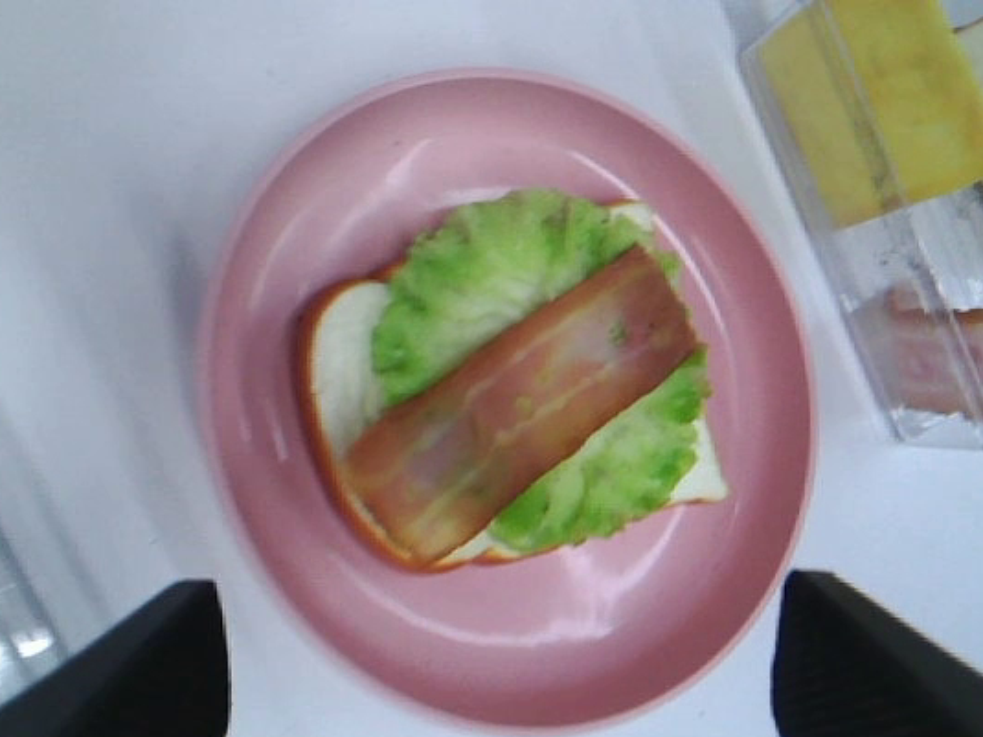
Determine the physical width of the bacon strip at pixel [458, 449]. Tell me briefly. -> Width-wise, the bacon strip at pixel [458, 449] comes in at 0.04m.
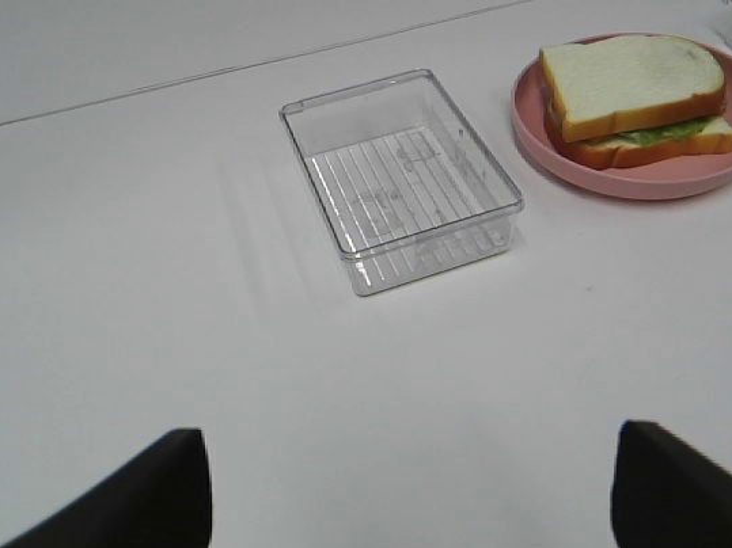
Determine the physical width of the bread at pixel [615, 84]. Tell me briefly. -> Width-wise, the bread at pixel [615, 84] comes in at 0.14m.
